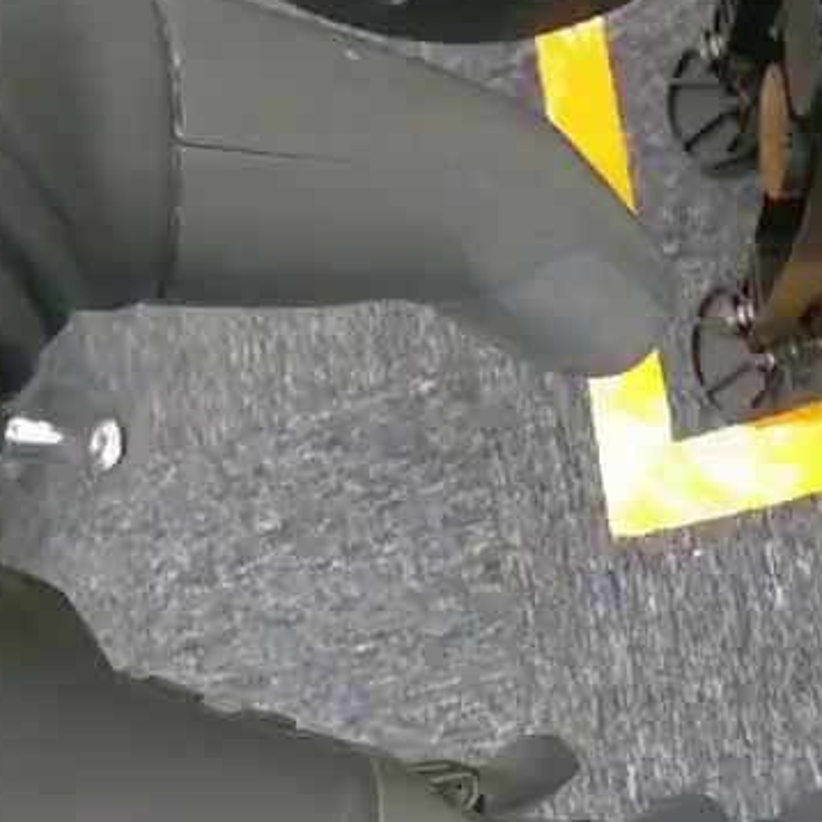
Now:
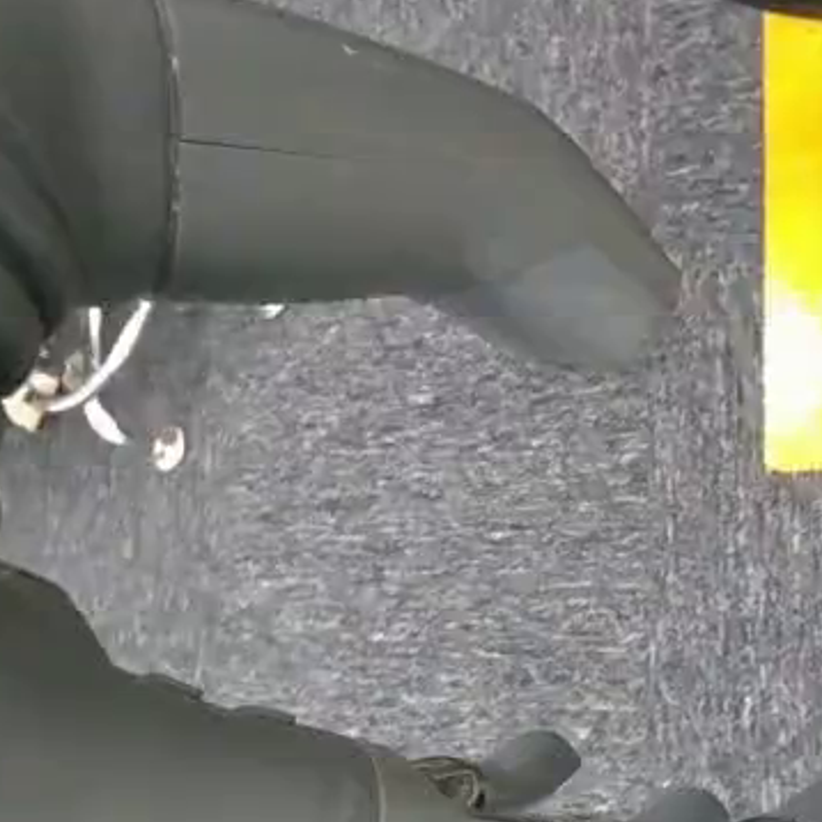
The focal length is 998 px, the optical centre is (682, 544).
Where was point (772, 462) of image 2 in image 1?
[618, 529]
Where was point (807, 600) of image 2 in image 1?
[671, 659]
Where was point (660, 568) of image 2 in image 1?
[525, 652]
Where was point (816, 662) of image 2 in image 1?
[690, 718]
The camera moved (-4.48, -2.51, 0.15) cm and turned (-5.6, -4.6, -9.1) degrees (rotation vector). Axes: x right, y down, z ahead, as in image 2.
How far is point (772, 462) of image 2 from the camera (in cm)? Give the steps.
Same point in image 1: (618, 529)
Lens distortion: small
With the camera's turn undone = (618, 529) rotated by (5.6, 4.6, 9.1) degrees = (709, 428)
Parallax in x = 709 - 772 = -63 px
Pixels from centre = 709 - 682 = 27 px
Depth = (focal length × move right - pixels from centre × move ahead) / parallax = (998 × (-4.48) - 27 × 0.15) / (-63) = (-4471.04 - 4.05) / (-63) = -4475.09 / (-63) = 71.0 cm
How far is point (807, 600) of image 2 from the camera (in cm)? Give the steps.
Same point in image 1: (671, 659)
Lens distortion: small
With the camera's turn undone = (671, 659) rotated by (5.6, 4.6, 9.1) degrees = (741, 565)
Parallax in x = 741 - 807 = -66 px
Pixels from centre = 741 - 682 = 59 px
Depth = (focal length × move right - pixels from centre × move ahead) / parallax = (998 × (-4.48) - 59 × 0.15) / (-66) = (-4471.04 - 8.85) / (-66) = -4479.89 / (-66) = 67.9 cm
